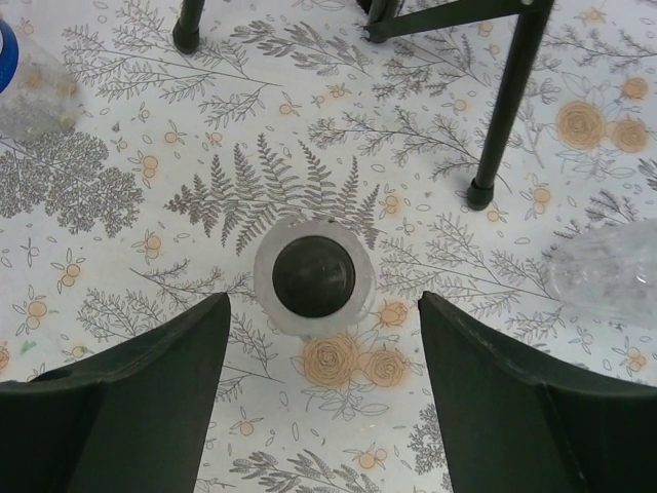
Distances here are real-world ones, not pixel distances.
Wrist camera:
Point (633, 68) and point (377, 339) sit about 11.7 inches from each other.
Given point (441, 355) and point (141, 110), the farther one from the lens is point (141, 110).
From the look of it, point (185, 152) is 11.8 inches from the camera.
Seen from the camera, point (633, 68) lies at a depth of 12.5 inches.
